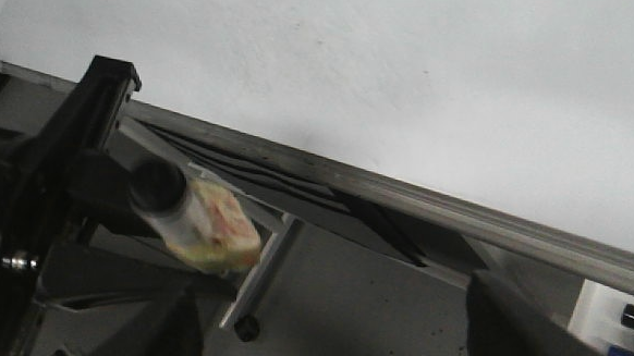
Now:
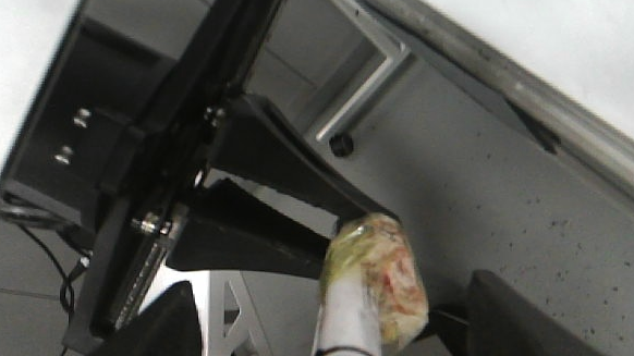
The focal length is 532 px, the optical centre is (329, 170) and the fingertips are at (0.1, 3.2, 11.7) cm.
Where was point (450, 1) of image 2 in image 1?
[274, 130]
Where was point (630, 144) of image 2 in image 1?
[416, 189]
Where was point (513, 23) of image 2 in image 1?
[318, 131]
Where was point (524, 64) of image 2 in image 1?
[336, 159]
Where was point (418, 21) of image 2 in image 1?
[257, 152]
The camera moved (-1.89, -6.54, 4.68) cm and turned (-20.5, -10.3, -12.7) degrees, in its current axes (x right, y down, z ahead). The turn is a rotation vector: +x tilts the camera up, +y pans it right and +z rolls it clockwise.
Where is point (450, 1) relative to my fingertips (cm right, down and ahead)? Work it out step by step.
In image 1: (274, 130)
Lens distortion: small
Corrected for the turn = (274, 130) rotated by (20.5, 10.3, 12.7) degrees = (403, -76)
Parallax in y = -76 − 1 = -77 px
Pixels from centre = -76 − 170 = -246 px
Depth = (focal length × move down − pixels from centre × move ahead) / parallax = (532 × (-6.54) − (-246) × 4.68) / (-77) = (-3479.28 − (-1151.28)) / (-77) = -2328 / (-77) = 30.2 cm
Right of the camera = (x − centre x) × depth / focal length = (450 − 329) × 30.2 / 532 = 6.9 cm
Down from the camera = (y − centre y) × depth / focal length = (1 − 170) × 30.2 / 532 = -9.6 cm
From the fingertips = (right, down, depth) − fingertips = (6.9, -9.6, 30.2) − (0.1, 3.2, 11.7) = (6.8, -12.8, 18.5) cm
Would the fingertips close on that exact spot? no
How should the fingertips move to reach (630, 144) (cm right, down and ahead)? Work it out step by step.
In image 1: (416, 189)
Lens distortion: small
Corrected for the turn = (416, 189) rotated by (20.5, 10.3, 12.7) degrees = (541, 22)
Parallax in y = 22 − 144 = -122 px
Pixels from centre = 22 − 170 = -148 px
Depth = (focal length × move down − pixels from centre × move ahead) / parallax = (532 × (-6.54) − (-148) × 4.68) / (-122) = (-3479.28 − (-692.64)) / (-122) = -2786.64 / (-122) = 22.8 cm
Right of the camera ≈ 12.7 cm
Down from the camera ≈ -1.1 cm
From the fingertips = (right, down, depth) − fingertips = (12.7, -1.1, 22.8) − (0.1, 3.2, 11.7) = (12.6, -4.3, 11.1) cm
Would the fingertips close on that exact spot? no
